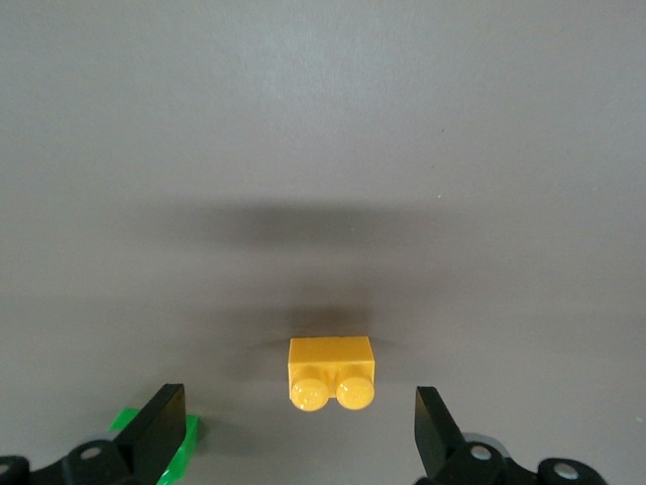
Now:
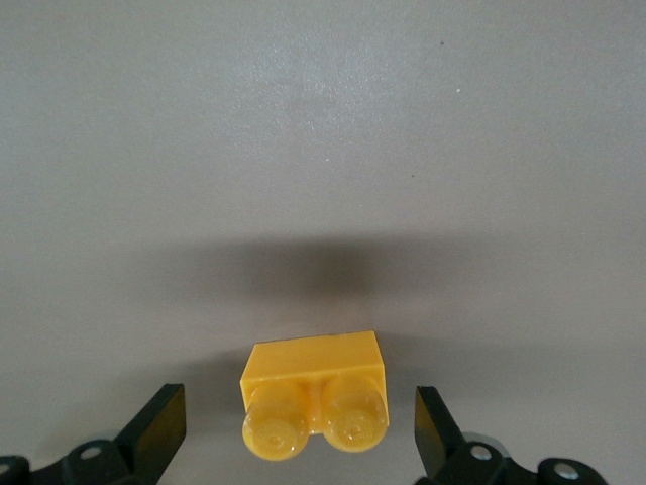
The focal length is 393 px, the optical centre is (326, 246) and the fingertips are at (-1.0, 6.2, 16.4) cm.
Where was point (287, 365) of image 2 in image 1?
[314, 355]
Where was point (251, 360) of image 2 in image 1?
[291, 349]
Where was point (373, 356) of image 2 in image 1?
[367, 354]
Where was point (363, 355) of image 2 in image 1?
[361, 353]
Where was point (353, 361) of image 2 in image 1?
[354, 356]
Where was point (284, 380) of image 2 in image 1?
[312, 365]
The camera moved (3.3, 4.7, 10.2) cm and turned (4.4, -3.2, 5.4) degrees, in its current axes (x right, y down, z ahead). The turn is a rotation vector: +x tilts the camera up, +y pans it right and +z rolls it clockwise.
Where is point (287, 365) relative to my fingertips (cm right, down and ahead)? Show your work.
Same point in image 1: (314, 355)
Lens distortion: small
Without the rotation = (314, 355) rotated by (-4.4, 3.2, -5.4) degrees = (348, 388)
Disparity in x = 348 − 287 = 61 px
Pixels from centre = 348 − 326 = 22 px
Depth = (focal length × move right − pixels from centre × move ahead) ÷ disparity = (393 × 3.3 − 22 × 10.2) ÷ 61 = (1296.9 − 224.4) ÷ 61 = 1072.5 ÷ 61 = 17.6 cm
Right of the camera = (x − centre x) × depth ÷ focal length = (287 − 326) × 17.6 ÷ 393 = -1.7 cm
Down from the camera = (y − centre y) × depth ÷ focal length = (365 − 246) × 17.6 ÷ 393 = 5.3 cm
From the fingertips = (right, down, depth) − fingertips = (-1.7, 5.3, 17.6) − (-1.0, 6.2, 16.4) = (-0.7, -0.9, 1.2) cm
If I closed now, would that point be between the fingertips? maybe
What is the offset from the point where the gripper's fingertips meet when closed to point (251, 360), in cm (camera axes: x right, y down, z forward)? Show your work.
Same point in image 1: (291, 349)
Lens distortion: small
Without the rotation = (291, 349) rotated by (-4.4, 3.2, -5.4) degrees = (324, 383)
Disparity in x = 324 − 251 = 73 px
Pixels from centre = 324 − 326 = -2 px
Depth = (focal length × move right − pixels from centre × move ahead) ÷ disparity = (393 × 3.3 − (-2) × 10.2) ÷ 73 = (1296.9 − (-20.4)) ÷ 73 = 1317.3 ÷ 73 = 18.0 cm
Right of the camera = (x − centre x) × depth ÷ focal length = (251 − 326) × 18.0 ÷ 393 = -3.4 cm
Down from the camera = (y − centre y) × depth ÷ focal length = (360 − 246) × 18.0 ÷ 393 = 5.2 cm
From the fingertips = (right, down, depth) − fingertips = (-3.4, 5.2, 18.0) − (-1.0, 6.2, 16.4) = (-2.4, -1.0, 1.6) cm
If I closed now, would that point be between the fingertips? no
